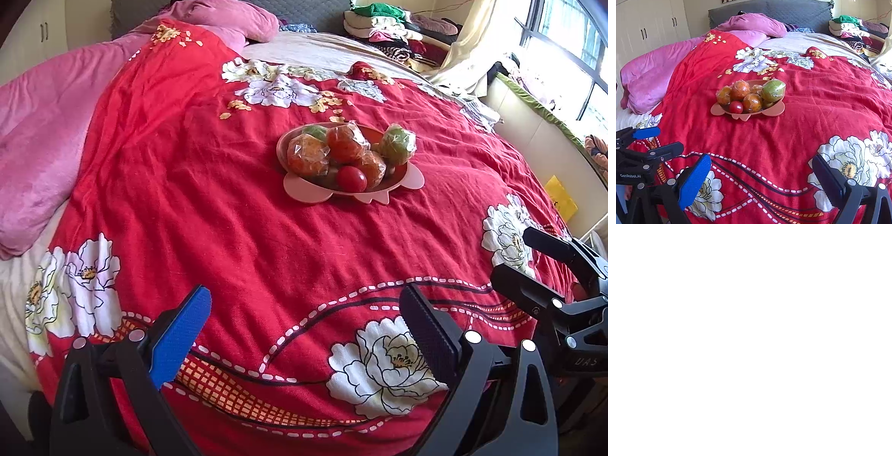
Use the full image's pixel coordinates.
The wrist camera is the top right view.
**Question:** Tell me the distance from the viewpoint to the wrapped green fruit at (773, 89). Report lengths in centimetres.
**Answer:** roughly 23.5 cm

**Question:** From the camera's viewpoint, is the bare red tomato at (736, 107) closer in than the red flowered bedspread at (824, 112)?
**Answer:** no

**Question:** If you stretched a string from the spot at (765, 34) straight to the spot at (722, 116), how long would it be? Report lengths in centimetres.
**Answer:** roughly 92.9 cm

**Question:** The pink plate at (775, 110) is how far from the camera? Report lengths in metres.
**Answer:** roughly 0.230 m

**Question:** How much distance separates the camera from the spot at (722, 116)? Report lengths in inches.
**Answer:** roughly 10.3 in

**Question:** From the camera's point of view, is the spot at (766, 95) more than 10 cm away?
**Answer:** yes

